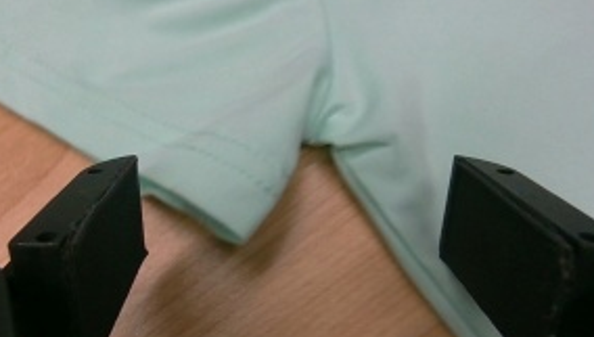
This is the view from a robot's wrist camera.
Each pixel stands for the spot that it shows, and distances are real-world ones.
Measured point to point, the spot at pixel [36, 21] and the spot at pixel [553, 153] are 161 mm apart.
The depth at the spot at pixel [36, 49] is 140 mm.
The z-distance from the camera to the spot at pixel [208, 327] is 101 mm.
The distance separating the spot at pixel [208, 327] and the spot at pixel [170, 141] is roughly 45 mm.
